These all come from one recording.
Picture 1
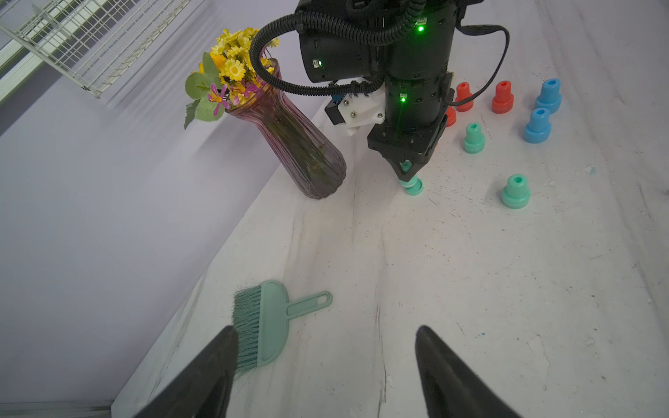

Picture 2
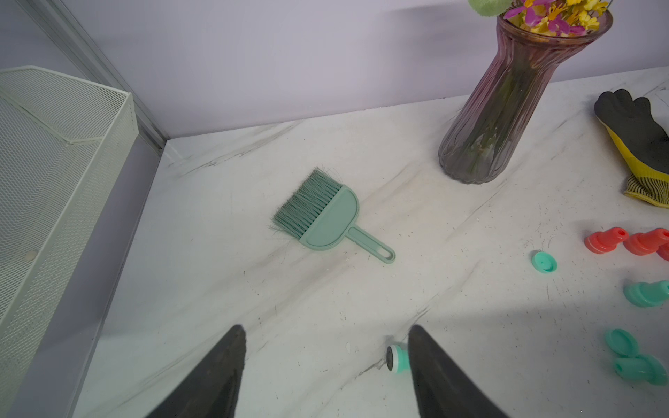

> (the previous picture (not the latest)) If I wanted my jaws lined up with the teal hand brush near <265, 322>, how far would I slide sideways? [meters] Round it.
0.10m to the left
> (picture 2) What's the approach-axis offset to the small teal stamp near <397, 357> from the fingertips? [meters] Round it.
0.10m
